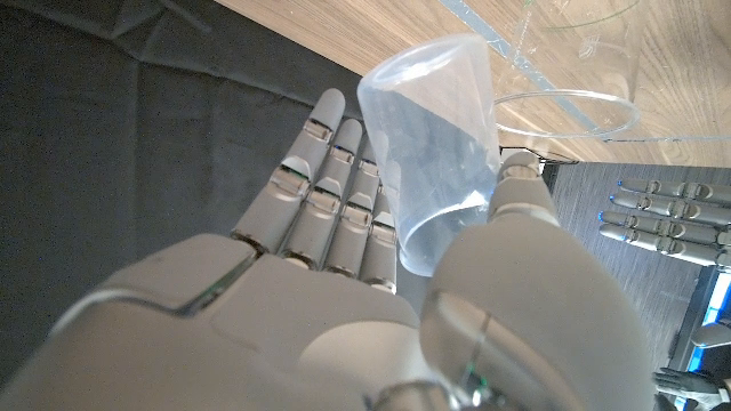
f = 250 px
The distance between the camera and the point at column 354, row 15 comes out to 0.33 m.
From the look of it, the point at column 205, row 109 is 0.40 m from the camera.
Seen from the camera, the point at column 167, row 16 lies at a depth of 0.36 m.
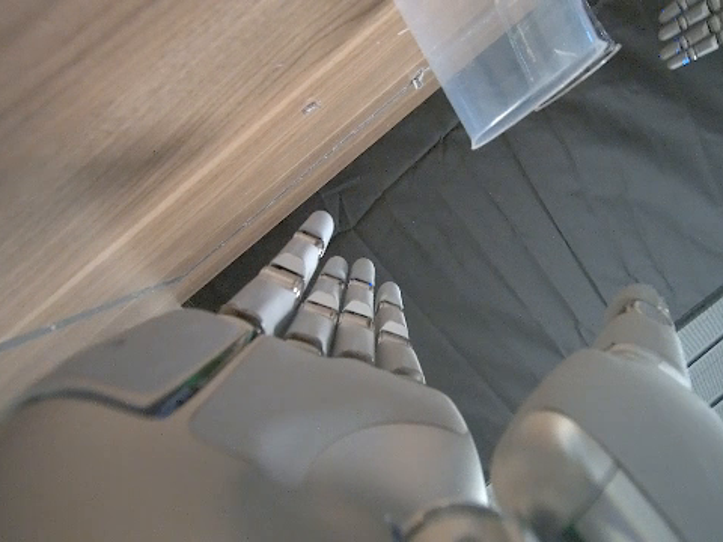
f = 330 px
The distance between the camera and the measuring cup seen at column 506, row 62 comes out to 0.15 m.
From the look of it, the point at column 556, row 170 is 0.75 m from the camera.
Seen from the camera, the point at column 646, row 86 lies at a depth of 0.72 m.
